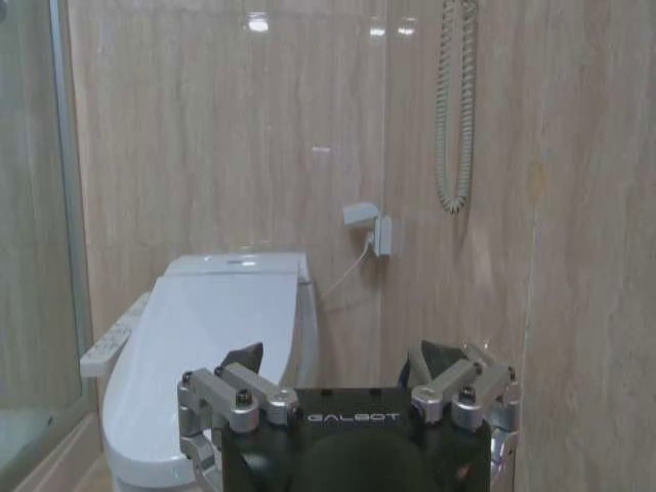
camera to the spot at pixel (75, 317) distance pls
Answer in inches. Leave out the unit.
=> 46.2
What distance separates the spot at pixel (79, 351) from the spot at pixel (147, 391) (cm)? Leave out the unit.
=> 75.8
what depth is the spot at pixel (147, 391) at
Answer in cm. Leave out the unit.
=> 63.8
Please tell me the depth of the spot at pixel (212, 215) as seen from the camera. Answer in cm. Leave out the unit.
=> 117.0
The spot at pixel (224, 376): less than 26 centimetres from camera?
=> Yes
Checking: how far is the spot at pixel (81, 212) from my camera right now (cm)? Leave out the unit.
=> 115.2
